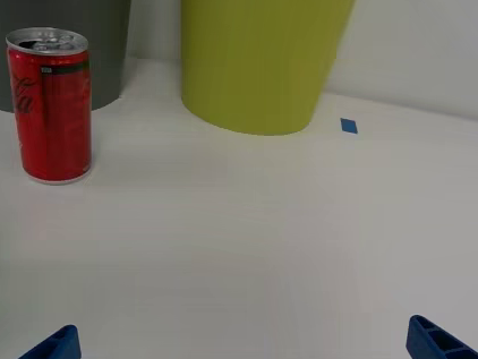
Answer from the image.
Query: I need the width of the can seen at x=52, y=104. Give it in centimeters. Format: JSON
Result: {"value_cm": 5.2}
Query: The can seen at x=52, y=104 is how far from the camera in centimeters? Format: JSON
Result: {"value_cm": 30.4}
Query: How long does the can seen at x=52, y=104 measure from end to end in centimeters? Format: JSON
Result: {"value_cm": 11.2}
